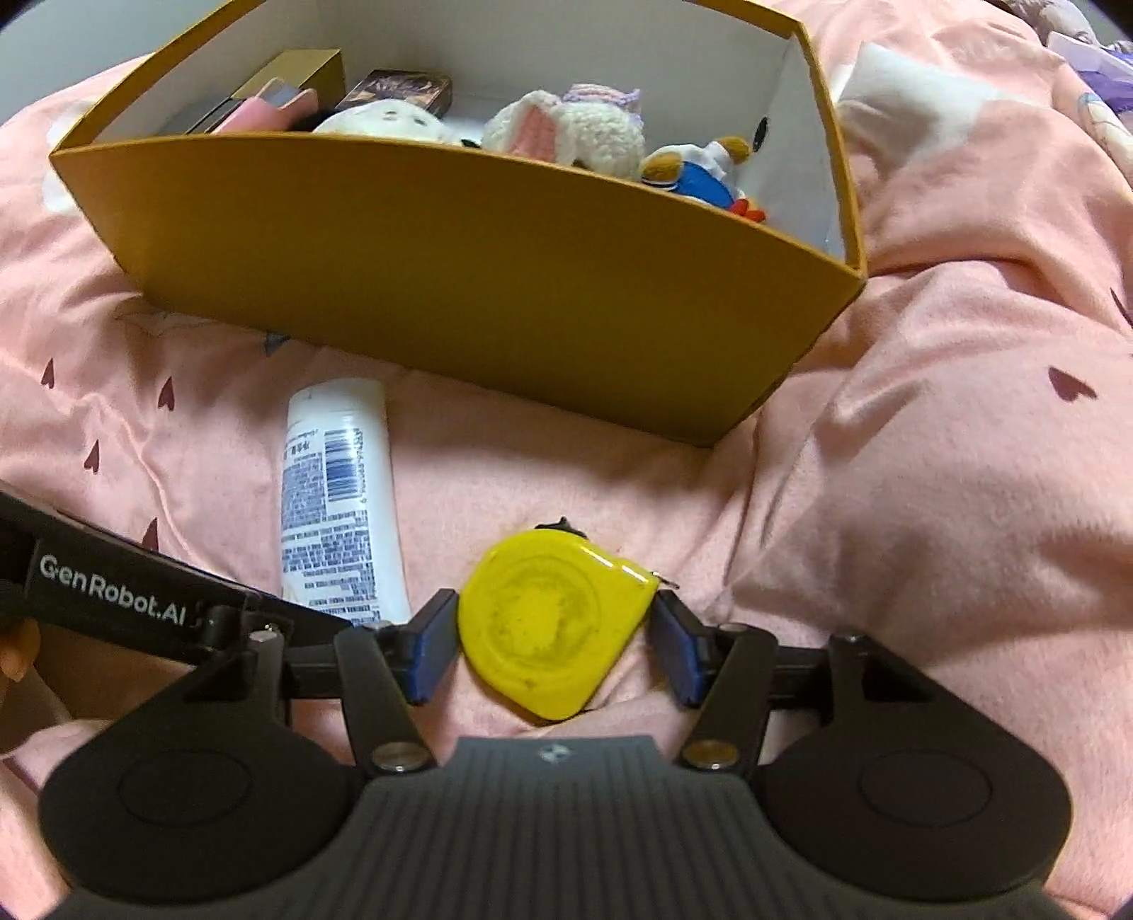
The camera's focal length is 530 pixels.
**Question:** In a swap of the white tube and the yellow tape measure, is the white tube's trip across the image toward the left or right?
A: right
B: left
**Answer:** A

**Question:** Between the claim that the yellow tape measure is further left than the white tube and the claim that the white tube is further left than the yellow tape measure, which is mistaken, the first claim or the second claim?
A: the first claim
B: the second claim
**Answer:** A

